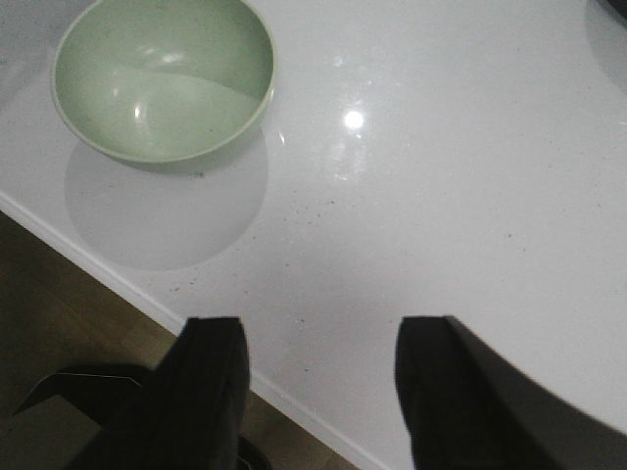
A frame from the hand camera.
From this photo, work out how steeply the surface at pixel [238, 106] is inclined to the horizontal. 19°.
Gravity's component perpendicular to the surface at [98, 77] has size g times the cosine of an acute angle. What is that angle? 59°.
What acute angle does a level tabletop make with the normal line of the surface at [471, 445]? 42°.
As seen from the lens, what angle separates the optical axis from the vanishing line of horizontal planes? 71°.
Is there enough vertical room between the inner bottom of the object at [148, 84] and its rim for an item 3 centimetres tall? Yes.
